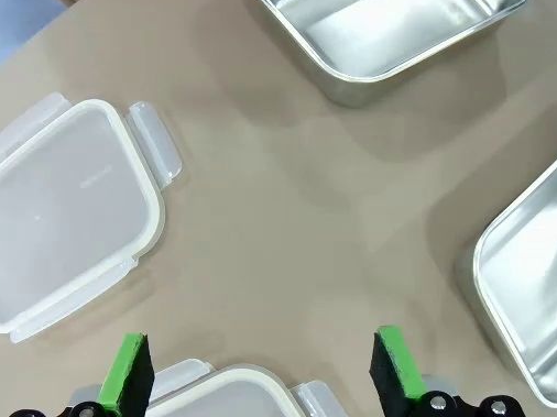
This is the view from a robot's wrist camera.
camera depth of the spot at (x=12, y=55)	300 mm
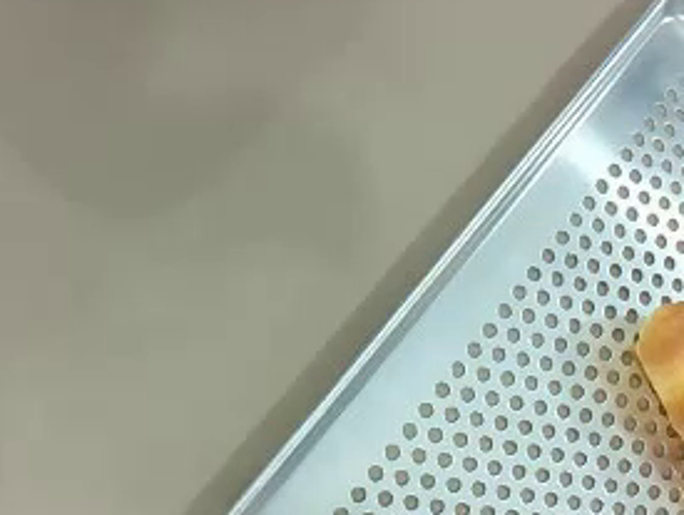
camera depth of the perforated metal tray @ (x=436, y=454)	266 mm
